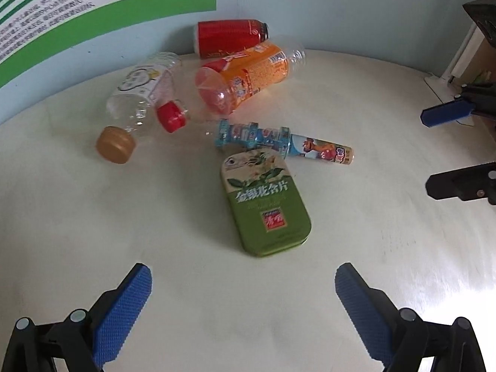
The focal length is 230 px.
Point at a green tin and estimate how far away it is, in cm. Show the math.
Location: (265, 202)
Opposite edges: (231, 211), (297, 190)
Span in the image = √((297 - 231)² + (211 - 190)²) = 69 px
Real span ≈ 6.2 cm
Depth = focal length × real span / span in the image = 230 × 6.2 / 69 = 20.7 cm
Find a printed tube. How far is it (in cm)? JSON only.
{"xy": [285, 146], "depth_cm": 22.4}
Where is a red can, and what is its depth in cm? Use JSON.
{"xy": [231, 36], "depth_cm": 27.5}
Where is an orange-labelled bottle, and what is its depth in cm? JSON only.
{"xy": [245, 79], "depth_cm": 23.1}
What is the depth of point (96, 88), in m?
0.29
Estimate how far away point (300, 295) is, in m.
0.18
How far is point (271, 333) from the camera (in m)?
0.17
